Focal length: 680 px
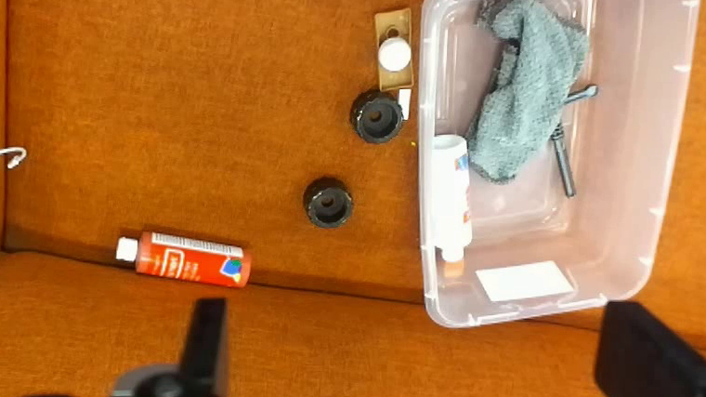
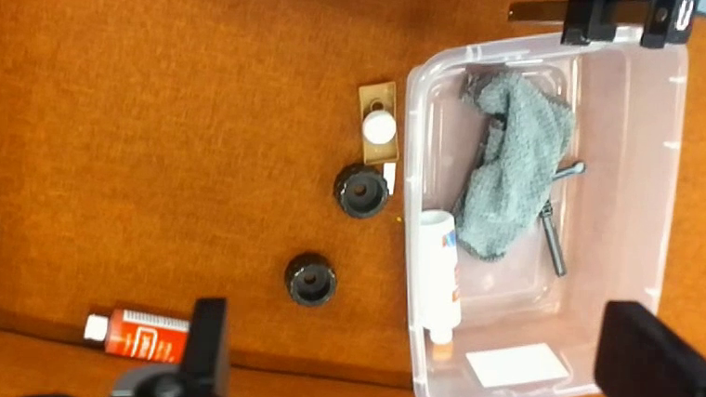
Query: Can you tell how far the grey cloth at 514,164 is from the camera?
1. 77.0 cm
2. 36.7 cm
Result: 1. 77.0 cm
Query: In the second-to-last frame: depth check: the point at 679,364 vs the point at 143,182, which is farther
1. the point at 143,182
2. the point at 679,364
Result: 1. the point at 143,182
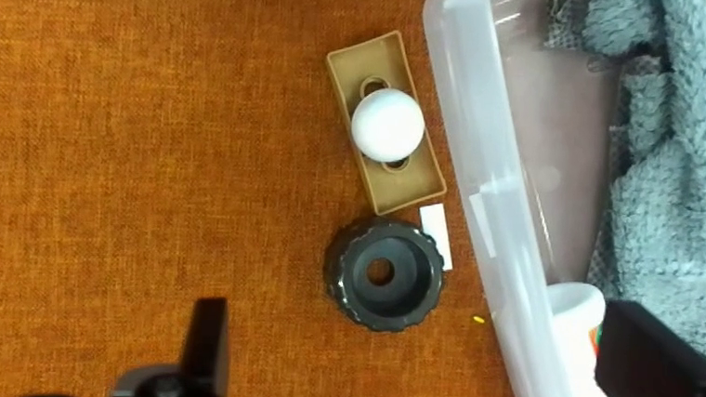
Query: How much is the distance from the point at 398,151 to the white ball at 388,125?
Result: 1.4 cm
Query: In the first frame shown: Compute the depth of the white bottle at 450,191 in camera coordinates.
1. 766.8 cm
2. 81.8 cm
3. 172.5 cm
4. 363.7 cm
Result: 2. 81.8 cm
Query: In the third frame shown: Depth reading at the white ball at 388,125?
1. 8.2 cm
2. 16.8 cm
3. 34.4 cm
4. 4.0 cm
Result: 3. 34.4 cm
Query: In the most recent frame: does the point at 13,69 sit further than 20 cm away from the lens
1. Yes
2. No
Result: 1. Yes
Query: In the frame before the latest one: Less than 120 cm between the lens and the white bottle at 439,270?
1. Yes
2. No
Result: 1. Yes
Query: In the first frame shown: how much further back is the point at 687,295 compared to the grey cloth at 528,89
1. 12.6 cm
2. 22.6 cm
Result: 2. 22.6 cm
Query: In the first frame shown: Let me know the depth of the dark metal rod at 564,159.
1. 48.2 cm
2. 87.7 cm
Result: 2. 87.7 cm
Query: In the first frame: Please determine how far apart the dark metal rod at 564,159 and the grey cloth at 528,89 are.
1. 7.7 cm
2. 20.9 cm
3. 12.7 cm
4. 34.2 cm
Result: 3. 12.7 cm
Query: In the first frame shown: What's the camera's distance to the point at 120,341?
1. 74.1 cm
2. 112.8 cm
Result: 1. 74.1 cm
